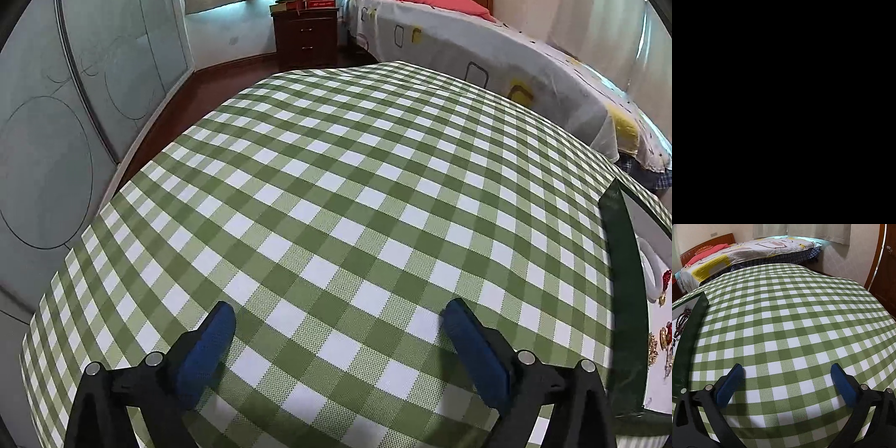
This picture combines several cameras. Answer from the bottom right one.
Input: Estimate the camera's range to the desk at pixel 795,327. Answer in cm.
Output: 14.9cm.
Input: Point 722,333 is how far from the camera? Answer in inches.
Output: 5.8in.
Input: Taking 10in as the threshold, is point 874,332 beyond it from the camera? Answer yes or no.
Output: No.
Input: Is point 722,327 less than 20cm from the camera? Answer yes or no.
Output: Yes.
